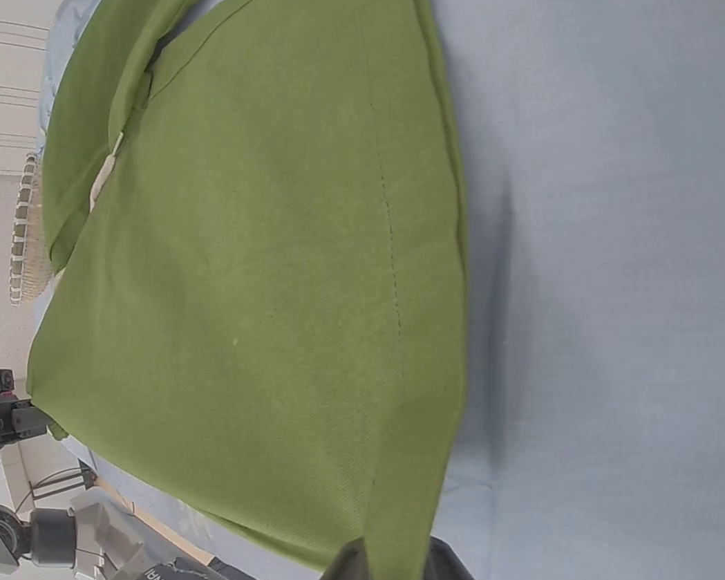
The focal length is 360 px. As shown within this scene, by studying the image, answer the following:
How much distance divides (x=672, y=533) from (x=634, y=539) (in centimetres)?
1.1

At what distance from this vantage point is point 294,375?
0.124 meters

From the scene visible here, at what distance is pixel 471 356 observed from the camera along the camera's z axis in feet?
0.319

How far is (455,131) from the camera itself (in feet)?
0.330

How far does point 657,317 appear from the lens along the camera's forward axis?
7.0 centimetres

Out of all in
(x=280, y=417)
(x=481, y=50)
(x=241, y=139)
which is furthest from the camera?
(x=241, y=139)

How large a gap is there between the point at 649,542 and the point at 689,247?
77 mm

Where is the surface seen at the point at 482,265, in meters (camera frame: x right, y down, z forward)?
(0.033, -0.008, 0.097)

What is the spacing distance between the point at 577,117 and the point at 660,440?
86 millimetres

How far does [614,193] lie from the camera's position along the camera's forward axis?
0.077 metres

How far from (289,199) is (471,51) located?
0.256 ft

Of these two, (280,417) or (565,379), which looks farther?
(280,417)

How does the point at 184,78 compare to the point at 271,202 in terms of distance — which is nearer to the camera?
the point at 271,202

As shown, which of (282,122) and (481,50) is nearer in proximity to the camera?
(481,50)

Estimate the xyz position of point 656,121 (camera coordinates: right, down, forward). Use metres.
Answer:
(0.072, -0.046, 0.071)

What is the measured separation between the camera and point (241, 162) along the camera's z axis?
149 millimetres

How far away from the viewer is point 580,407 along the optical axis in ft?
0.260

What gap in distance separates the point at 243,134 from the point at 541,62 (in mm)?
118

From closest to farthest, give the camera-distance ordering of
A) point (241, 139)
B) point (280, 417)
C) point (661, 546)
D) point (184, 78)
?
1. point (661, 546)
2. point (280, 417)
3. point (241, 139)
4. point (184, 78)

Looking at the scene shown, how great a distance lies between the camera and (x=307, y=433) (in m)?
0.118

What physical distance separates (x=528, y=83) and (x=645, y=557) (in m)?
0.136

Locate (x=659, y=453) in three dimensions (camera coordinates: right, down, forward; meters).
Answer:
(0.074, 0.038, 0.065)

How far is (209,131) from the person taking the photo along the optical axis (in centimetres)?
17.0
